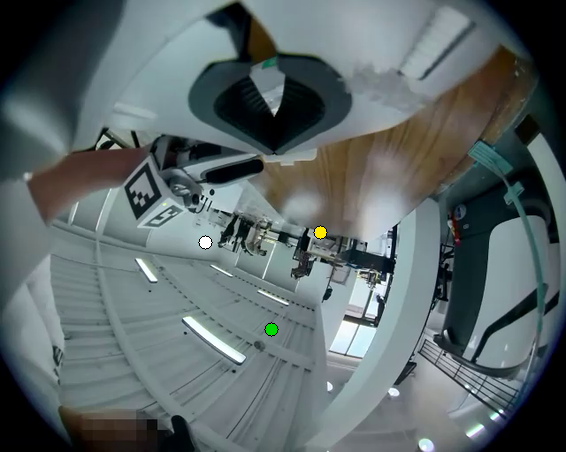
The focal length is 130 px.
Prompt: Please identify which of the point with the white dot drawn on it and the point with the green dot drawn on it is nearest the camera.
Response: the point with the green dot drawn on it

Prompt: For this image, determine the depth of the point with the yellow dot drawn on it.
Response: 9.1 ft

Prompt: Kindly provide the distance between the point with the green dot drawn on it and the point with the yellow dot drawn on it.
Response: 8.5 ft

